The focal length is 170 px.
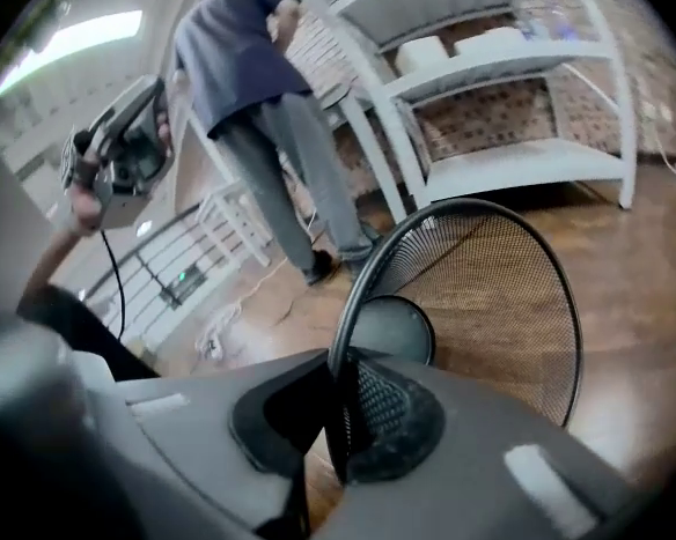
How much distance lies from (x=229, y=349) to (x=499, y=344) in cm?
104.8

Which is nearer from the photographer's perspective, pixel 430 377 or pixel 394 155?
pixel 430 377

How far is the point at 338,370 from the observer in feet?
0.311

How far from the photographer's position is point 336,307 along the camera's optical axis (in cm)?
65.1

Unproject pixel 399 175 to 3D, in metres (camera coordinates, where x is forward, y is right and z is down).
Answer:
(1.137, 0.452, -0.699)

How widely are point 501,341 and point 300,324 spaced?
0.642 meters

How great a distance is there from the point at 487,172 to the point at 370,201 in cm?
98.7

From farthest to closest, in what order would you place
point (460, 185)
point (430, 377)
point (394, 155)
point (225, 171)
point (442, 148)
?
point (225, 171) > point (394, 155) > point (442, 148) > point (460, 185) > point (430, 377)

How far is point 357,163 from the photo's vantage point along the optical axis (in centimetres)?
124.8

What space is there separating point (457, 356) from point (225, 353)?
0.984 meters

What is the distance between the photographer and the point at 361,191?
1.402m

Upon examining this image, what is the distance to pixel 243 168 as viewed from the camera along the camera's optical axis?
1.831 feet

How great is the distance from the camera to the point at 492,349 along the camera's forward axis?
264 millimetres

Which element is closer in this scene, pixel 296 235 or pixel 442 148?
pixel 296 235

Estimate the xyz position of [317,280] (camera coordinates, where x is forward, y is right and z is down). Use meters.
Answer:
(0.847, -0.099, 0.051)

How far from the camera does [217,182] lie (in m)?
2.217

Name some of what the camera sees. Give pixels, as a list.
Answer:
- black wire-mesh wastebasket [498, 283]

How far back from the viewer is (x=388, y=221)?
97.4cm
